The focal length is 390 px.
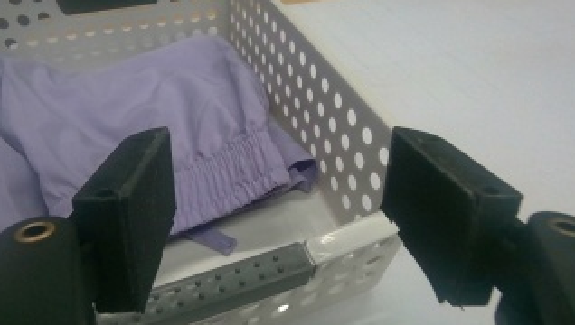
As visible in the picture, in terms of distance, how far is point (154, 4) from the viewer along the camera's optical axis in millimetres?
327

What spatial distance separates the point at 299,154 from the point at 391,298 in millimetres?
98

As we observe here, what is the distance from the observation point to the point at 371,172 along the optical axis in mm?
192

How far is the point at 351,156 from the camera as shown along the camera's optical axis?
0.207m

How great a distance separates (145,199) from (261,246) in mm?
145

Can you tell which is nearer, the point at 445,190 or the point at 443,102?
the point at 445,190

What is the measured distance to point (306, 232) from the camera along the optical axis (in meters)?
0.232

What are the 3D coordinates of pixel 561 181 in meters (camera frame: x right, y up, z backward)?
(0.187, -0.013, -0.280)

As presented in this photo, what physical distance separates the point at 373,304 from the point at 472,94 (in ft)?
0.747

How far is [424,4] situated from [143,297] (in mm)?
496

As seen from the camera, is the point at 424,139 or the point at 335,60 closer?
the point at 424,139

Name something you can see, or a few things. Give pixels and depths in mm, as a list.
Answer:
- crumpled lilac fabric garment [103, 138]: 233 mm

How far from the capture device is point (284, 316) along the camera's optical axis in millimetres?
183

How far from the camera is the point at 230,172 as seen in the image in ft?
0.719

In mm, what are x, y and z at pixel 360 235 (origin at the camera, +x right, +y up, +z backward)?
(24, -25, -132)

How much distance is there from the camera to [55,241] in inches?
2.62

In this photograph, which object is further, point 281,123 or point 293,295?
point 281,123

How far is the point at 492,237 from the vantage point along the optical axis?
7.9 cm
